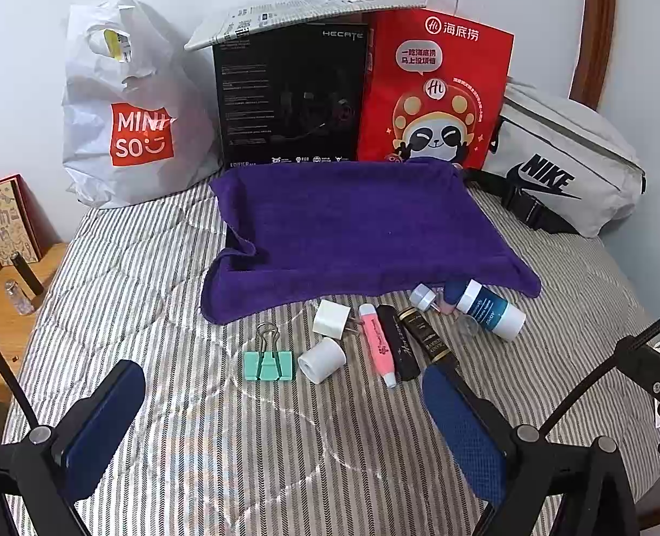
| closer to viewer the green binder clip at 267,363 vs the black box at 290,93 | The green binder clip |
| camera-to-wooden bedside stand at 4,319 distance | 17.0 inches |
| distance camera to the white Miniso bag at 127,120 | 12.9 inches |
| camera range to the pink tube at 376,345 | 11.6 inches |
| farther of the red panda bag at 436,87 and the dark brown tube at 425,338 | The red panda bag |
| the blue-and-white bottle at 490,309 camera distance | 12.3 inches |
